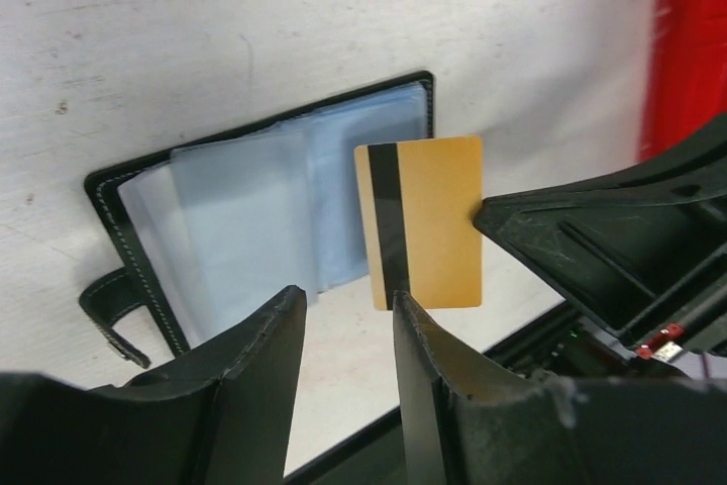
Prompt: Robot, how far are your fingertips from the gold credit card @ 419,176?
Response: I'd put it at 6.9 cm.

Prompt: Find: distance between gripper tips and the card holder @ 127,288.
Response: My estimate: 9.7 cm.

